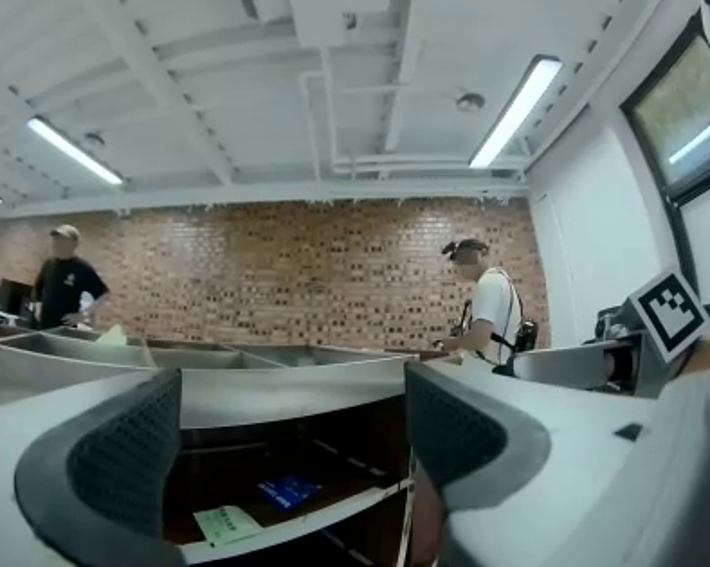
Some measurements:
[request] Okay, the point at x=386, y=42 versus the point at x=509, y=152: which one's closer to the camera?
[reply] The point at x=386, y=42.
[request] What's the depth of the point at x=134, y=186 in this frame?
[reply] 281 cm.
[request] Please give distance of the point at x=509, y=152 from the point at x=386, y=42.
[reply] 201 cm.
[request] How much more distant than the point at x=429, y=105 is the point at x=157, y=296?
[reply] 60 cm.
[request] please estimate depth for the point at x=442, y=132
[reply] 243 cm.
